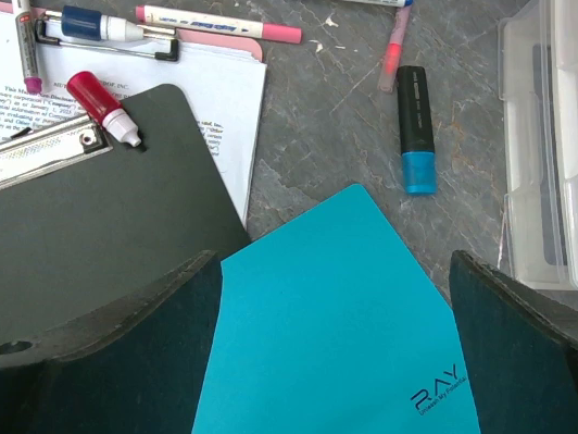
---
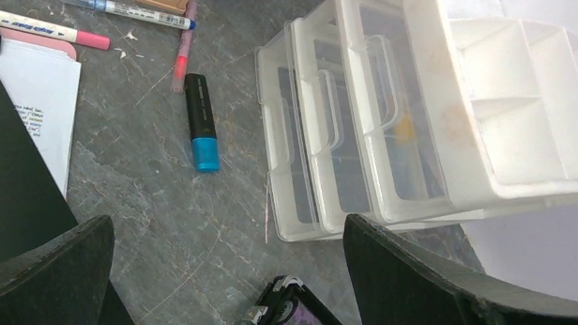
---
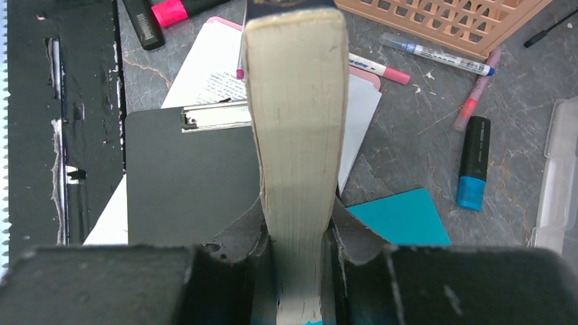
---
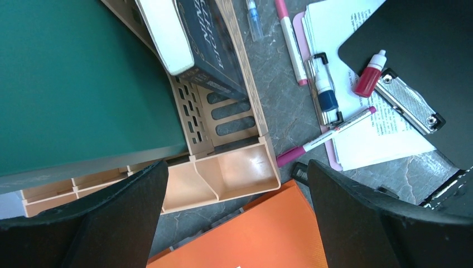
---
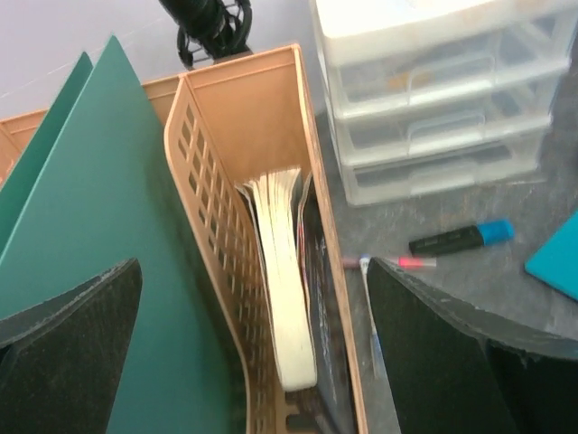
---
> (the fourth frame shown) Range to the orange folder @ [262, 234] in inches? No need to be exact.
12 inches
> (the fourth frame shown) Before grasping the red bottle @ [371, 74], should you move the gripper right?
yes
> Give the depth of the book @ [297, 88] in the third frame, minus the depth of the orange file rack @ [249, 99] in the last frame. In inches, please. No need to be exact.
-9 inches
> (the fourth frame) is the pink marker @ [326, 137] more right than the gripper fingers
yes
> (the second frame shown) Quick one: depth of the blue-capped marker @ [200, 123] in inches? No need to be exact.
16 inches
